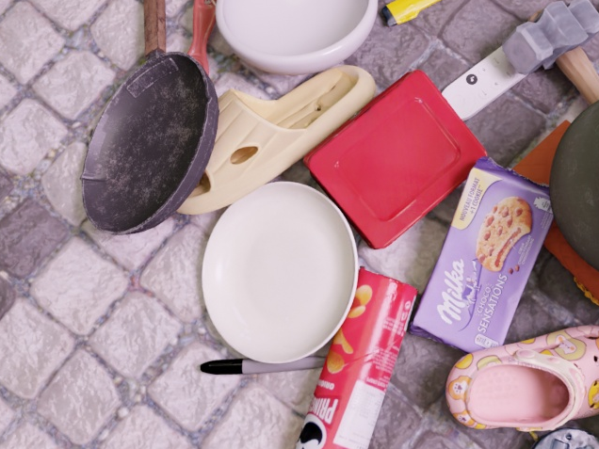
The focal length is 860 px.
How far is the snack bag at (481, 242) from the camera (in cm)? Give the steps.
Endpoints: (519, 173), (452, 347)
Physical span ≈ 18.6 cm
Span in the image = √((519 − 452)² + (347 − 173)²) = 186 px
Depth = focal length × physical span ÷ span in the image = 860 × 18.6 ÷ 186 = 86.0 cm
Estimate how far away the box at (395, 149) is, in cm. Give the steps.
Endpoints: (338, 206), (454, 109)
Physical span ≈ 15.6 cm
Span in the image = √((454 − 338)² + (206 − 109)²) = 151 px
Depth = focal length × physical span ÷ span in the image = 860 × 15.6 ÷ 151 = 88.8 cm
